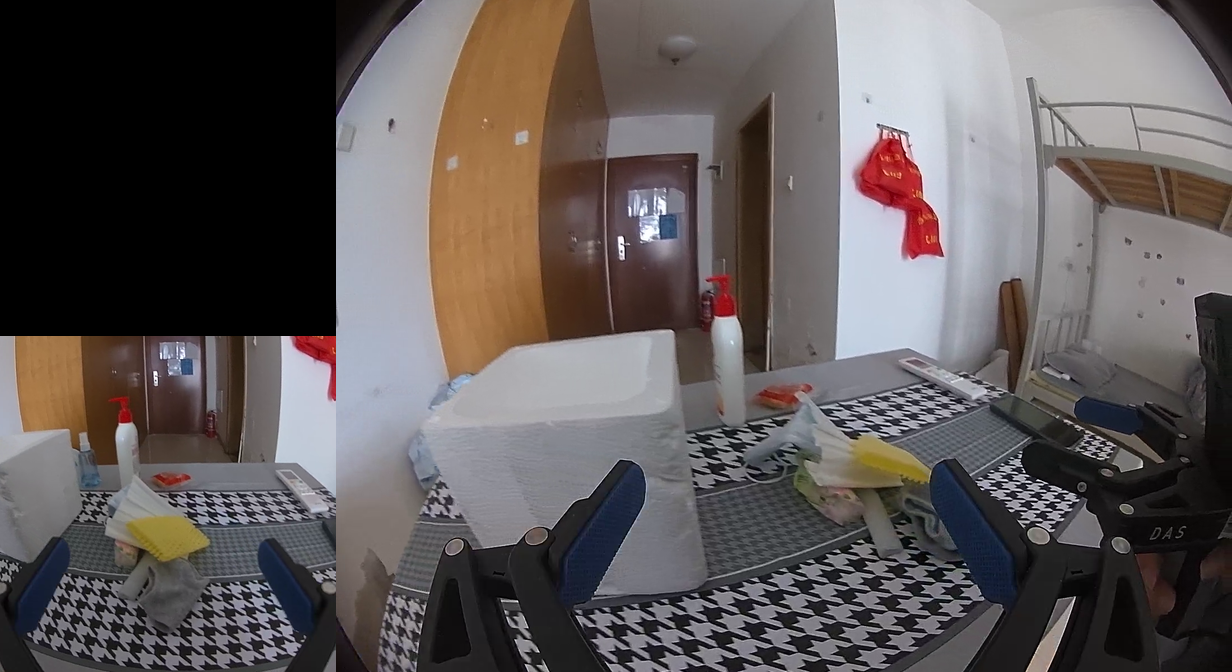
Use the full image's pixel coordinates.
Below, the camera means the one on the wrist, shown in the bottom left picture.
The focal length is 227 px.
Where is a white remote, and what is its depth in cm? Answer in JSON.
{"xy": [302, 489], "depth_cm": 41.6}
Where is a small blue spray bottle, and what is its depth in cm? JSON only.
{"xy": [86, 463], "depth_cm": 49.9}
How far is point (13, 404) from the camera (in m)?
1.372
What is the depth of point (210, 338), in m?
3.281
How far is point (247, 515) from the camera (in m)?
0.384
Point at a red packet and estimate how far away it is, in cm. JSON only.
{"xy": [171, 478], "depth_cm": 48.6}
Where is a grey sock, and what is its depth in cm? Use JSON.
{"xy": [171, 593], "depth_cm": 21.1}
